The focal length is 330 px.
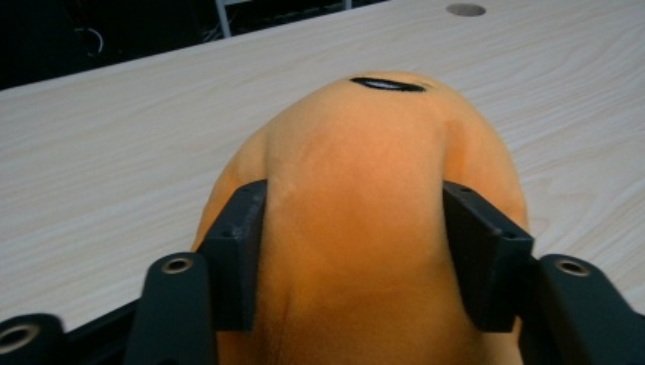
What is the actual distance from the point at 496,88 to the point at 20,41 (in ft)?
4.79

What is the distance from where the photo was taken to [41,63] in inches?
45.29

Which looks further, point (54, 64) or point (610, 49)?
point (54, 64)

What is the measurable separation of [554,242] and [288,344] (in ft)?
0.57

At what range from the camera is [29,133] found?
0.29 meters

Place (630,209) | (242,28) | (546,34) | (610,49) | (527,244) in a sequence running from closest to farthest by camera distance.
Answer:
(527,244)
(630,209)
(610,49)
(546,34)
(242,28)

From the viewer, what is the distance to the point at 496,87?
0.30 meters

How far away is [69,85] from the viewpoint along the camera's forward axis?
342mm

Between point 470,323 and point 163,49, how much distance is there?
5.909 ft

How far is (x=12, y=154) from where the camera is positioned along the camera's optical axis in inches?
10.50

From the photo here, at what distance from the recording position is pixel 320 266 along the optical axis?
0.08 m

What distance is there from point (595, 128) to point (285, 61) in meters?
0.28

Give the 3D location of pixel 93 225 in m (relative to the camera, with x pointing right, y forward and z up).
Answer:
(-0.148, 0.211, -0.028)

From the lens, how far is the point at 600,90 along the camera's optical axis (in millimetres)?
287

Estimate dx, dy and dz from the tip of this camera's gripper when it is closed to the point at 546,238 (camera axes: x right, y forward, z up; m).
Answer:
(0.119, 0.074, -0.024)

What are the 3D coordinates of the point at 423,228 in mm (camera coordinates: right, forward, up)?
(26, 84, -12)

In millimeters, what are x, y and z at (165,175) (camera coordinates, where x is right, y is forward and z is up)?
(-115, 241, 5)

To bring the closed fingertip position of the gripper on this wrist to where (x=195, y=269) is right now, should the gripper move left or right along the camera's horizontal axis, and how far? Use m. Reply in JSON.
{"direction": "left", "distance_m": 0.034}

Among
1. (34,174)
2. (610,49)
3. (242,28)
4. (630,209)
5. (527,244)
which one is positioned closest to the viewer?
(527,244)

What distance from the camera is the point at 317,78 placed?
0.33 metres

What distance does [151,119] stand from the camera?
292mm

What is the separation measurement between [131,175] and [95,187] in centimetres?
2.5

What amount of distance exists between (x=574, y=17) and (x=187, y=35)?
1.51 m

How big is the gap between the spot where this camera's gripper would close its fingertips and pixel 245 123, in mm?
190

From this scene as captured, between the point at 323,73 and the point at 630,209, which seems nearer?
the point at 630,209

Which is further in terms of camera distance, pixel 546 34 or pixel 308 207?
pixel 546 34

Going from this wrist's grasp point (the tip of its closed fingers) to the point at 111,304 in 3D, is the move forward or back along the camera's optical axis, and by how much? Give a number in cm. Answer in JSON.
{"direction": "forward", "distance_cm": 6.0}
